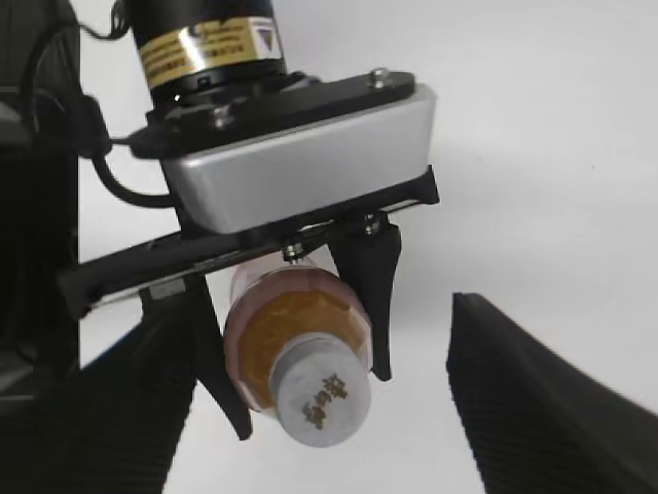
Q: Does the cap fit in 5 cm of space side to side?
A: Yes
Q: Using depth, how far is the cap located at (319,380) from the bottle located at (298,344) (centimetres)?
A: About 1.7 cm
Q: Camera distance of the cap (centimetres)?
A: About 15.1 cm
